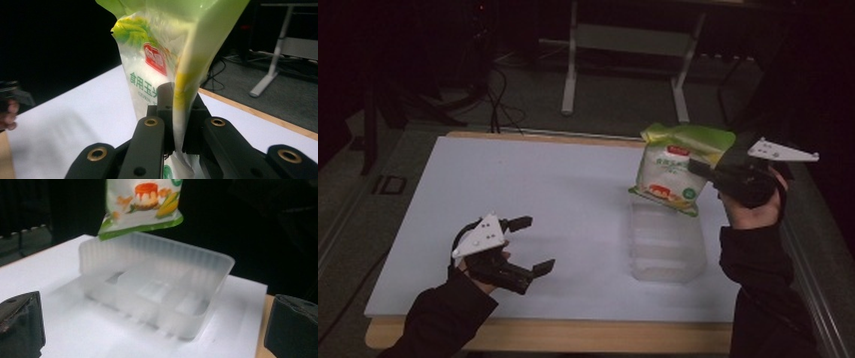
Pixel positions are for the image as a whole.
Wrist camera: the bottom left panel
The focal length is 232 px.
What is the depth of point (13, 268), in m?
0.49
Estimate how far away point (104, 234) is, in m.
0.30
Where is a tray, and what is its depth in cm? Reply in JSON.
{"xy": [157, 289], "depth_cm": 45.8}
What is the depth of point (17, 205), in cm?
234.9
